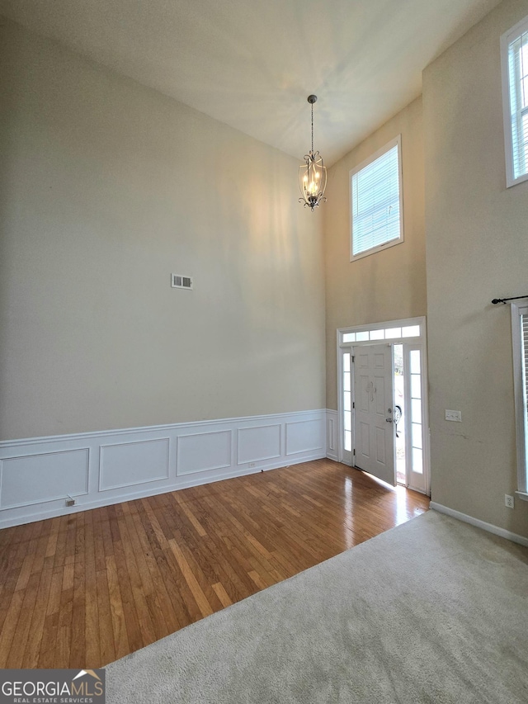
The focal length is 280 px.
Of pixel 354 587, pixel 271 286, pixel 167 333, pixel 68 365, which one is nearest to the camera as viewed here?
pixel 354 587

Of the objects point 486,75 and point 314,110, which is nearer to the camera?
point 486,75

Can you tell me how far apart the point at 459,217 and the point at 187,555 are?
4.39m

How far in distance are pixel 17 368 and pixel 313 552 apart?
11.4 ft

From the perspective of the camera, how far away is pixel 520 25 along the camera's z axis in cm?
270

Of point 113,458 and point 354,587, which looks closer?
point 354,587

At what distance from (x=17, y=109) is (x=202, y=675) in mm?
5172

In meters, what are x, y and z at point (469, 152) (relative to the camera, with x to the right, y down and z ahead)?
(2.23, -2.16, 3.06)

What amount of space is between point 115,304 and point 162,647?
3216mm

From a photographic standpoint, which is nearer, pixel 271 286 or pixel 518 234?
pixel 518 234

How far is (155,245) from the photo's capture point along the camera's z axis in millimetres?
3773

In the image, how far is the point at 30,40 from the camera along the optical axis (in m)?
3.16

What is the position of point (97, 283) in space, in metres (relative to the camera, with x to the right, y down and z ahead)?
(-2.00, -0.83, 3.41)

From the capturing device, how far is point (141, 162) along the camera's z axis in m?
3.72

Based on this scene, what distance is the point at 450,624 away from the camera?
178 centimetres

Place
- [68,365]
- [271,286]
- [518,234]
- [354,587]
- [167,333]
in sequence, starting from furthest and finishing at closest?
[271,286] > [167,333] > [68,365] > [518,234] > [354,587]

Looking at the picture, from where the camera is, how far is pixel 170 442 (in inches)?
149

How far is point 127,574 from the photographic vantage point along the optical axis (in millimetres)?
2256

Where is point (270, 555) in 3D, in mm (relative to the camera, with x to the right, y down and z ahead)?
(54, 1781, 2471)

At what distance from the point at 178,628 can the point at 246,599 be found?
0.46 meters

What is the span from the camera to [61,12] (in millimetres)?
2961

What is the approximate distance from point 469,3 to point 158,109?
366cm

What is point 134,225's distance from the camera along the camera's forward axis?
3.64 metres
